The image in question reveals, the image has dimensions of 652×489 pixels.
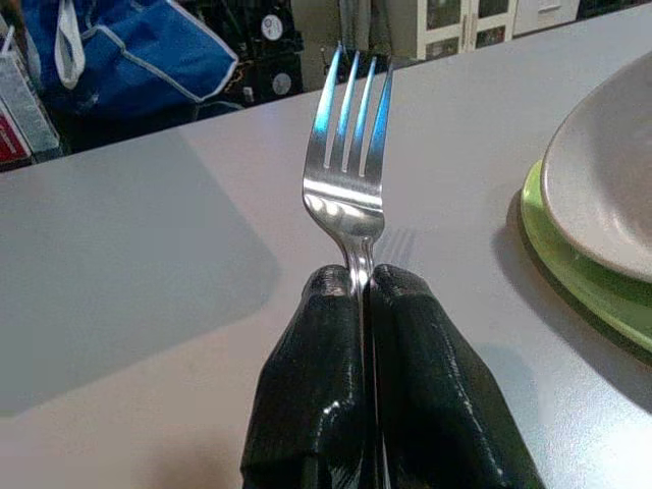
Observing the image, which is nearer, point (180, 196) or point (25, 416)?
point (25, 416)

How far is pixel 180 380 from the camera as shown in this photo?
0.204 m

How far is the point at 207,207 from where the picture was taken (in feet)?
1.110

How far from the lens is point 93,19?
54.9cm

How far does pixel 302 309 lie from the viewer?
0.080 meters

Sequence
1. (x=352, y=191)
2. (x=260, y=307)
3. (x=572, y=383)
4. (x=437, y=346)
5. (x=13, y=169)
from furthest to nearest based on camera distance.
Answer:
(x=13, y=169) > (x=260, y=307) > (x=572, y=383) > (x=352, y=191) > (x=437, y=346)

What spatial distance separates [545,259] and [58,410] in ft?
0.864

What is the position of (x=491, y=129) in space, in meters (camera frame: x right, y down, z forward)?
(0.157, -0.114, 0.396)

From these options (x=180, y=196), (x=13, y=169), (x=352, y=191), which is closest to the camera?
(x=352, y=191)

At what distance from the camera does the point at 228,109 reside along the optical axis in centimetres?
66.3

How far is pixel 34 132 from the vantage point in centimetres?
50.7

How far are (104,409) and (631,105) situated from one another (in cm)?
32.8

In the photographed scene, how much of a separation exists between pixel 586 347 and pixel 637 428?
0.126ft

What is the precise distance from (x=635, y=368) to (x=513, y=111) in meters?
0.324

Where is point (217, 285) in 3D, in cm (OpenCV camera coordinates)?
(-6.9, 2.4, 25.7)

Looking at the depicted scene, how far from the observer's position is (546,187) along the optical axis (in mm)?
234

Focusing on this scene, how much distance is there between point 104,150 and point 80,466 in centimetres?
40.1

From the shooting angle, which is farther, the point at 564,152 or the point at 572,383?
the point at 564,152

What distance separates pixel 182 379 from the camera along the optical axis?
20.5 centimetres

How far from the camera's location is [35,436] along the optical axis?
18.9cm

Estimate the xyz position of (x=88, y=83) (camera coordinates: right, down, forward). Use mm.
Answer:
(-319, -220, 541)

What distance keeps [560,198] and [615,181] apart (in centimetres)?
3.6

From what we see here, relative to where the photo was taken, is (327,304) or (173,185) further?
(173,185)
